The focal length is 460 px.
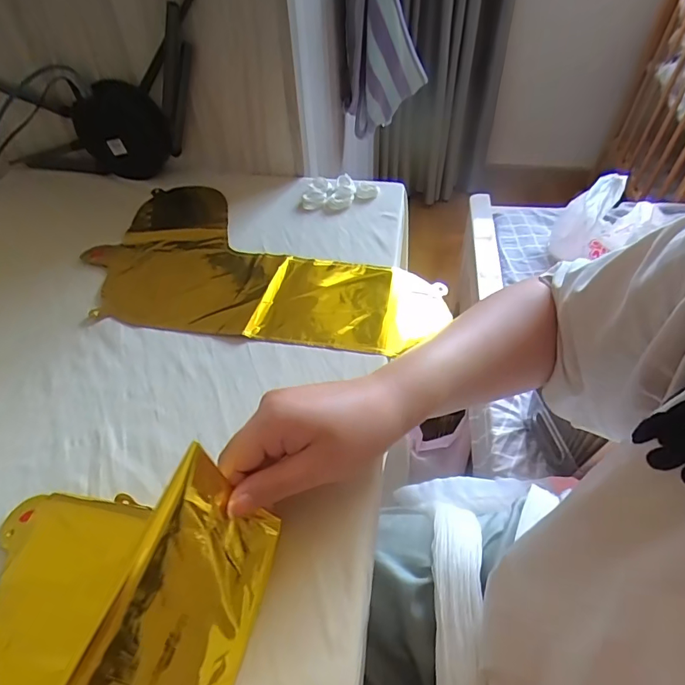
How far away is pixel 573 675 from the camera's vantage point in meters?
0.306

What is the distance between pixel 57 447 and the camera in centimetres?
35.4

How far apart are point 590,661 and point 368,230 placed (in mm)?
427

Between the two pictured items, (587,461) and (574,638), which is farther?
(587,461)

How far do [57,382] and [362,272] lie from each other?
298mm

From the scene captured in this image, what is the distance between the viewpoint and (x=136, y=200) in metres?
0.611

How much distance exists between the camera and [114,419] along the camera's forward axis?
369 mm

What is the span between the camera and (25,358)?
1.377 ft

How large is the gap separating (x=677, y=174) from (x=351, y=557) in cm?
155.6

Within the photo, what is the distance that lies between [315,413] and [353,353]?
138 millimetres

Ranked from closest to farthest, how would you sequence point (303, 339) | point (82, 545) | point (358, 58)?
1. point (82, 545)
2. point (303, 339)
3. point (358, 58)

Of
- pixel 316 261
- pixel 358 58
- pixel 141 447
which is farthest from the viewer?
pixel 358 58

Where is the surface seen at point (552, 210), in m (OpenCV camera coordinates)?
(0.520, -0.328, 1.139)

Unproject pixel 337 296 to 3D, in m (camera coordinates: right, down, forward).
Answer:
(-0.005, -0.046, 0.459)

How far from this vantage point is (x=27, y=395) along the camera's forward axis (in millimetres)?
391

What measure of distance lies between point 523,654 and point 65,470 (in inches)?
14.80

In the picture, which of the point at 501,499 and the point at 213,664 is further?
the point at 501,499

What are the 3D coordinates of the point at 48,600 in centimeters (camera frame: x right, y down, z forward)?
(-17.7, 15.5, 27.7)

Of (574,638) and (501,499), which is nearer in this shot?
(574,638)

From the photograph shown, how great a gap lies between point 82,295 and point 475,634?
490 millimetres

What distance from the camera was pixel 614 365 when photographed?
33.9 cm

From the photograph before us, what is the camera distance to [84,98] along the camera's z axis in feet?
1.855

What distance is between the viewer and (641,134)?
1701mm
